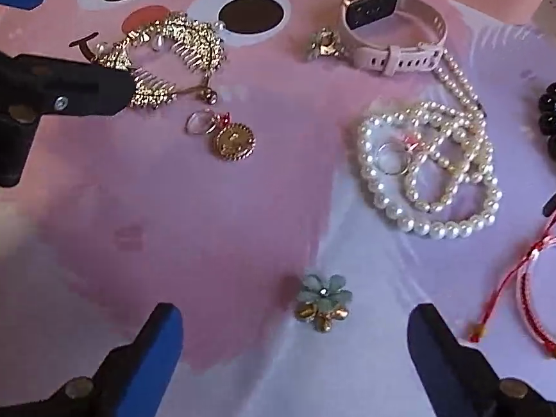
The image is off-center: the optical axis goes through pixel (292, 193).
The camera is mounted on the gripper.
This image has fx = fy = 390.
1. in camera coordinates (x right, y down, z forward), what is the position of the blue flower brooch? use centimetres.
(1.1, 3.9, 15.6)
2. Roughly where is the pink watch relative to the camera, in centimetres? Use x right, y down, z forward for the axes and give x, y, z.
(5.9, -11.3, 22.7)
